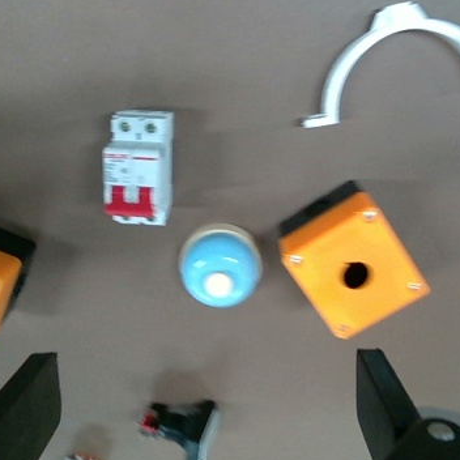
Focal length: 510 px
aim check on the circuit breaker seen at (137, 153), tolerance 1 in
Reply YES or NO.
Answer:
NO.
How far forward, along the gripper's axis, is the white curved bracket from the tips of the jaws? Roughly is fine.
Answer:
8 in.
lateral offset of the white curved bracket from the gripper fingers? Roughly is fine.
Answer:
Right: 5 in.
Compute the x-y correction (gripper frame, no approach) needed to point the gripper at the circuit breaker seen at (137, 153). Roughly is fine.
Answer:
Left: 2 in / up: 2 in.
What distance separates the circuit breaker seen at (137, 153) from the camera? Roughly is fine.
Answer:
13 in.
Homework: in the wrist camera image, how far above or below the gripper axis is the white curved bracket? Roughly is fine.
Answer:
Up: 6 in.
